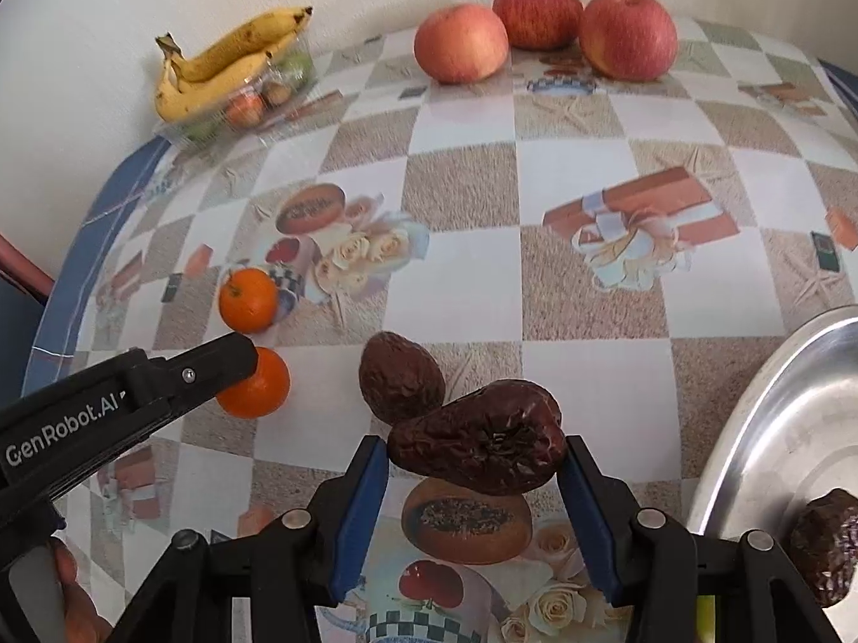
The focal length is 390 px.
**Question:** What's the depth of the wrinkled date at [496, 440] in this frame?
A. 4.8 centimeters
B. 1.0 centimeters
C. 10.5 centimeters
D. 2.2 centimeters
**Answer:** C.

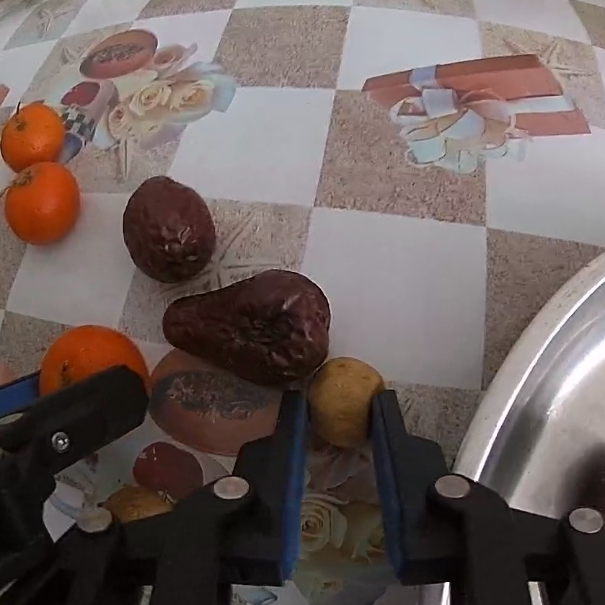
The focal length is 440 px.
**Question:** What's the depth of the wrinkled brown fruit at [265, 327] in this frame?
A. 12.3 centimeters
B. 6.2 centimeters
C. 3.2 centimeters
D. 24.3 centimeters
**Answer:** A.

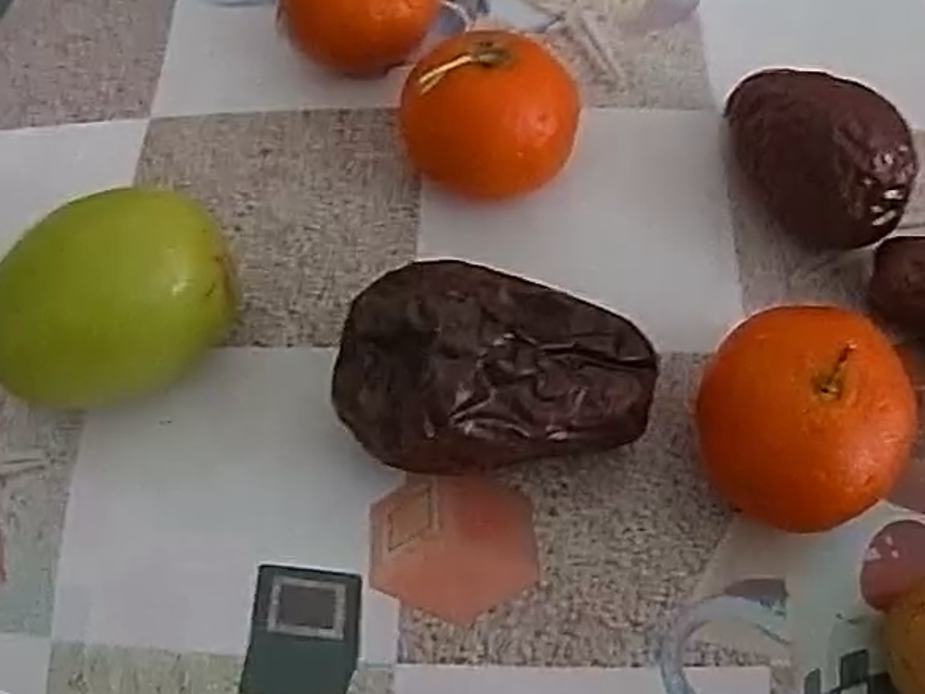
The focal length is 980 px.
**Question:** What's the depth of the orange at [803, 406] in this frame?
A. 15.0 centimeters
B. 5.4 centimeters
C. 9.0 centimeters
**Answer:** A.

